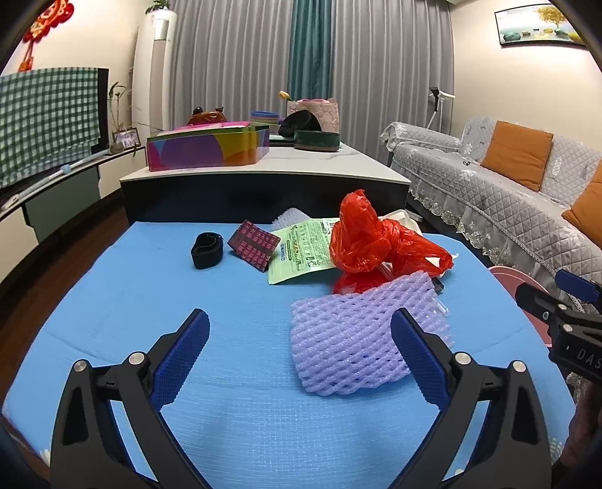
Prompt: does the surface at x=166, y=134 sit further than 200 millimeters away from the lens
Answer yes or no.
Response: Yes.

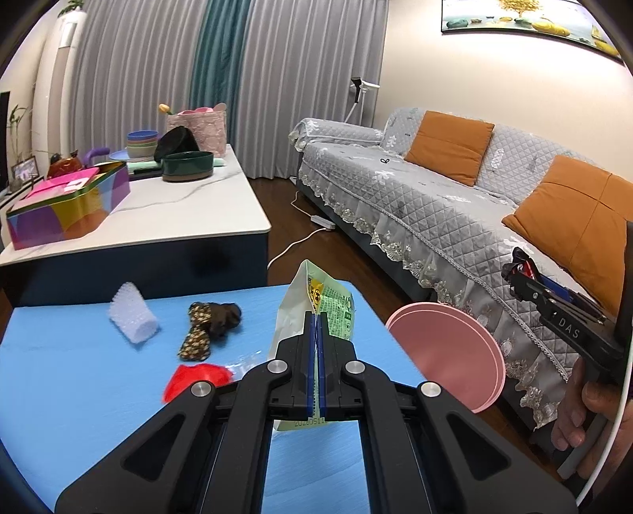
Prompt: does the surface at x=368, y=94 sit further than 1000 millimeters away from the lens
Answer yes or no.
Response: Yes.

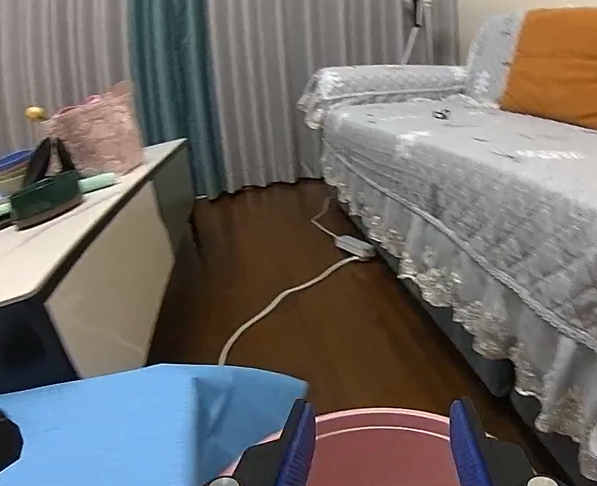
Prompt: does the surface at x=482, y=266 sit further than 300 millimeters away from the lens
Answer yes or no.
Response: Yes.

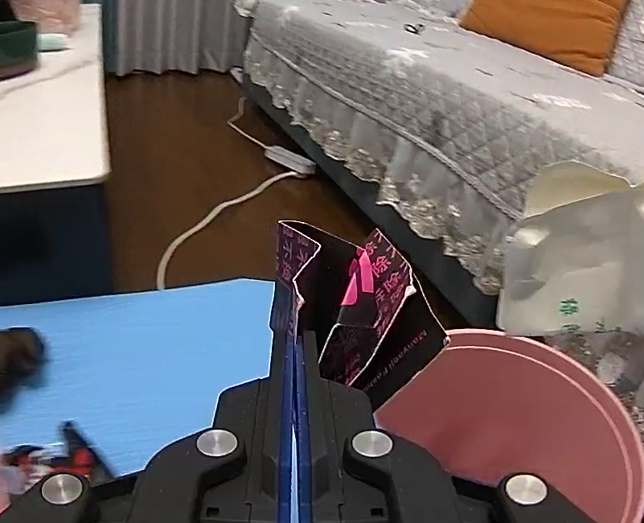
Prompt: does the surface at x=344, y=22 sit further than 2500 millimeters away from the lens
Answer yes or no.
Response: No.

